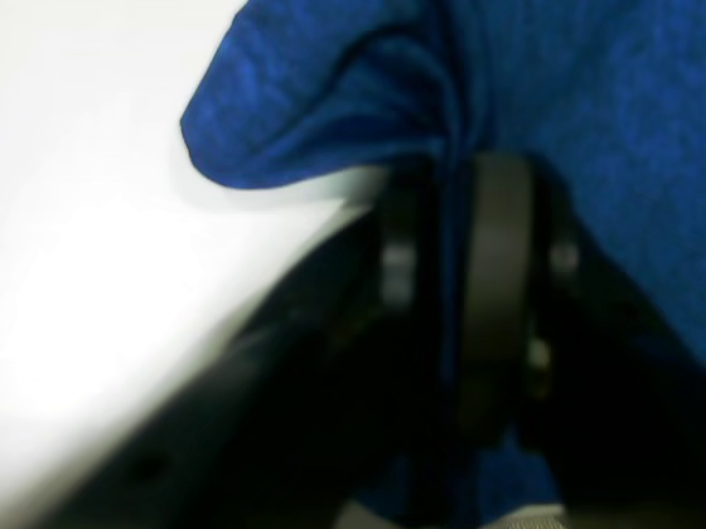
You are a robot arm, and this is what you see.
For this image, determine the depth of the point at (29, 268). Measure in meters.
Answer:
about 0.131 m
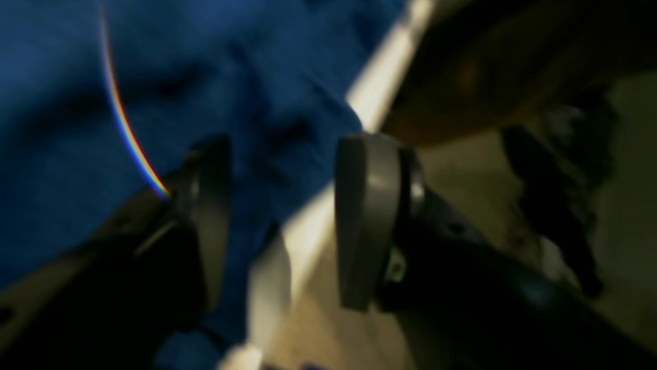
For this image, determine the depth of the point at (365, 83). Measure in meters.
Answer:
about 0.213 m
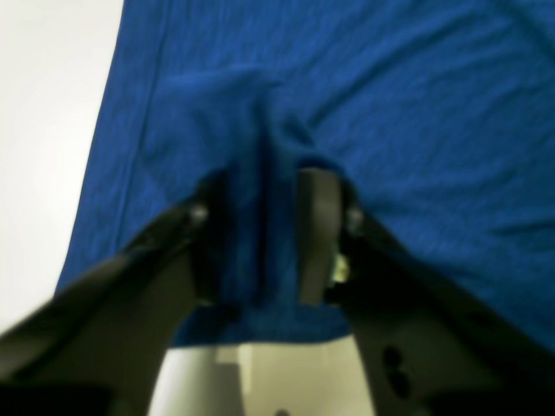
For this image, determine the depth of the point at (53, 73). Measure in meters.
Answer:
about 0.150 m
